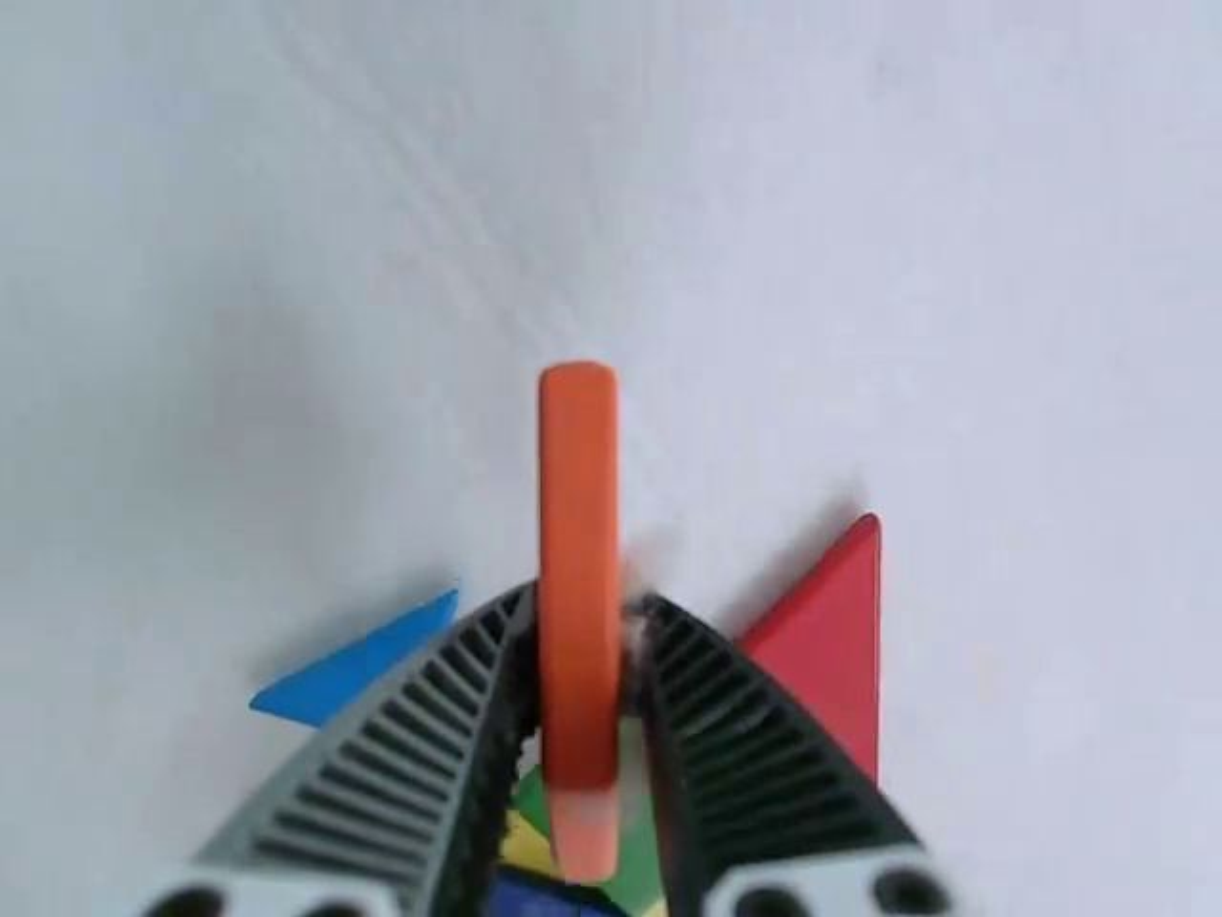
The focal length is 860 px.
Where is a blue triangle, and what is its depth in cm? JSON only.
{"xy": [319, 688], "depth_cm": 17.4}
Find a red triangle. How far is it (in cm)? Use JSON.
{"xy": [816, 640], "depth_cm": 17.5}
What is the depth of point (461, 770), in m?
0.09
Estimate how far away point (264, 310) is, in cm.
17.0
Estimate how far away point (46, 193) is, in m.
0.17
